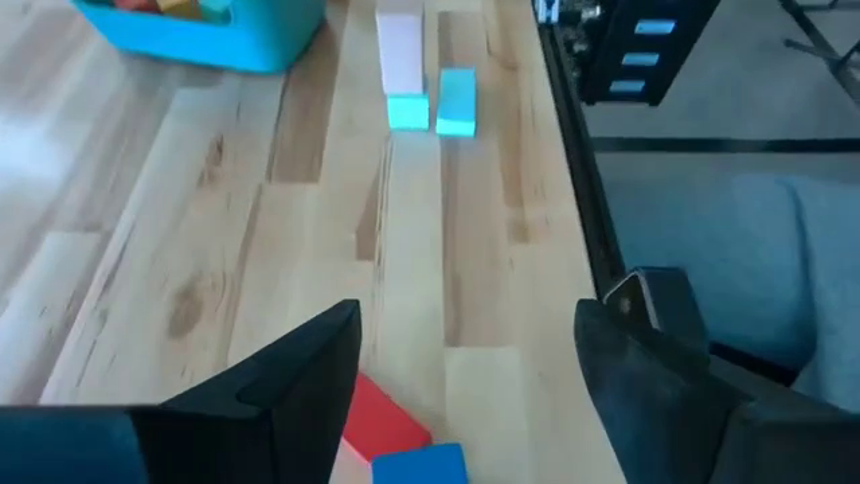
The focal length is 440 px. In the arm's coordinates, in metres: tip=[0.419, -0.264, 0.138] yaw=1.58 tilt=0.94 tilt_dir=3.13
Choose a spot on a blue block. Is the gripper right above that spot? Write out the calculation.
Blue block: pixel (432, 464)
Going straight down, the gripper lands at: (447, 434)
Offset right in the picture ≈ -0.010 m
Offset up in the picture ≈ -0.025 m
Picture right, in the arm's axes = (cos(yaw), sin(yaw)) = (cos(1.58), sin(1.58)) = (-0.009, 1.000)
Picture up, in the arm's axes = (-sin(yaw), cos(yaw)) = (-1.000, -0.009)
Move = offset right * picture right + offset up * picture up = -0.010 * (-0.009, 1.000) + (-0.025) * (-1.000, -0.009) = (0.025, -0.010) m
Goal = tip + move = (0.419, -0.264) + (0.025, -0.010) = (0.444, -0.274) m
Length of the move = sqrt(0.025^2 + (-0.010)^2) = 0.027 m
Lined up (within 0.02 m)? 0.027 >= 0.02, so no
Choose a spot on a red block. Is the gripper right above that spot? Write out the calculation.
Red block: pixel (383, 432)
Going straight down, the gripper lands at: (447, 434)
Offset right in the picture ≈ -0.033 m
Offset up in the picture ≈ -0.002 m
Picture right, in the arm's axes = (cos(yaw), sin(yaw)) = (cos(1.58), sin(1.58)) = (-0.009, 1.000)
Picture up, in the arm's axes = (-sin(yaw), cos(yaw)) = (-1.000, -0.009)
Move = offset right * picture right + offset up * picture up = -0.033 * (-0.009, 1.000) + (-0.002) * (-1.000, -0.009) = (0.002, -0.033) m
Goal = tip + move = (0.419, -0.264) + (0.002, -0.033) = (0.421, -0.297) m
Length of the move = sqrt(0.002^2 + (-0.033)^2) = 0.033 m
Lined up (within 0.02 m)? 0.033 >= 0.02, so no
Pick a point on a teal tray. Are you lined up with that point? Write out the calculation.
Teal tray: pixel (255, 45)
Going straight down, the gripper lands at: (447, 434)
Offset right in the picture ≈ -0.147 m
Offset up in the picture ≈ 0.273 m
Picture right, in the arm's axes = (cos(yaw), sin(yaw)) = (cos(1.58), sin(1.58)) = (-0.009, 1.000)
Picture up, in the arm's axes = (-sin(yaw), cos(yaw)) = (-1.000, -0.009)
Move = offset right * picture right + offset up * picture up = -0.147 * (-0.009, 1.000) + 0.273 * (-1.000, -0.009) = (-0.272, -0.149) m
Goal = tip + move = (0.419, -0.264) + (-0.272, -0.149) = (0.147, -0.413) m
Length of the move = sqrt((-0.272)^2 + (-0.149)^2) = 0.310 m
Lined up (within 0.02 m)? 0.310 >= 0.02, so no
